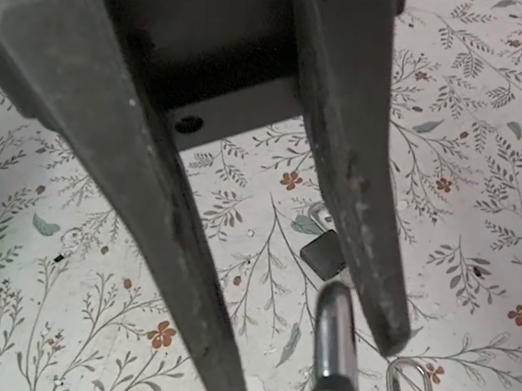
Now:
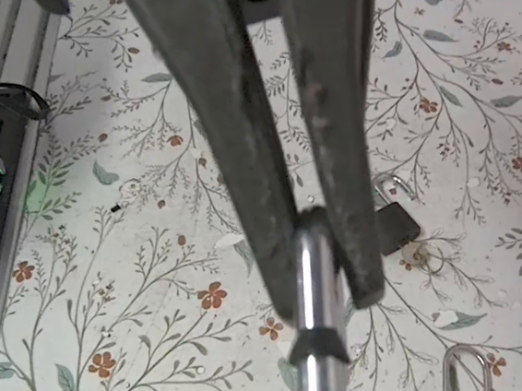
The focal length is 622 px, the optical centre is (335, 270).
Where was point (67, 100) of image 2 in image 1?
[2, 155]
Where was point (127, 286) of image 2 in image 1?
[76, 333]
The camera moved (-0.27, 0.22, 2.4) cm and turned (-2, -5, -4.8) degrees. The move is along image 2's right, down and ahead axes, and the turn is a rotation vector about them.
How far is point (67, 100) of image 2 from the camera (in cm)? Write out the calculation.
Same point in image 1: (2, 155)
Lens distortion: small, but non-square pixels can throw off triangulation
Estimated depth ≈ 51.3 cm
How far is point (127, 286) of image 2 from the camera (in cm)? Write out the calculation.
Same point in image 1: (76, 333)
Lens distortion: small
With the camera's turn undone = (76, 333) rotated by (2, 5, 4.8) degrees = (135, 291)
Disparity in x = 135 − 127 = 8 px, too small to triangulate
Estimated depth ≈ 41.0 cm
